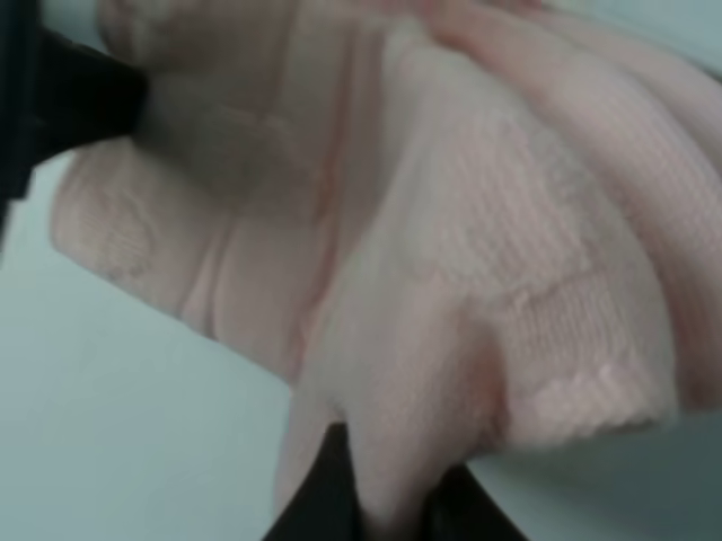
What's the z-distance of the spot at pixel (700, 24) from the camera? Report lengths in mm. Just the number. -> 159
What's the distance from my viewpoint to the spot at pixel (683, 27)? Report lengths in mm. Just the number. -> 160
depth from camera for the spot at pixel (251, 506)
Report lengths in mm. Just the number. -> 243
